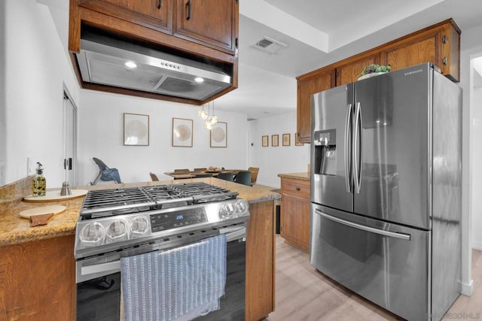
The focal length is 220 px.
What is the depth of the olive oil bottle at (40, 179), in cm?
124.9
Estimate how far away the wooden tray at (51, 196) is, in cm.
125.6
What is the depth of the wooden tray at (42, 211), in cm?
98.8
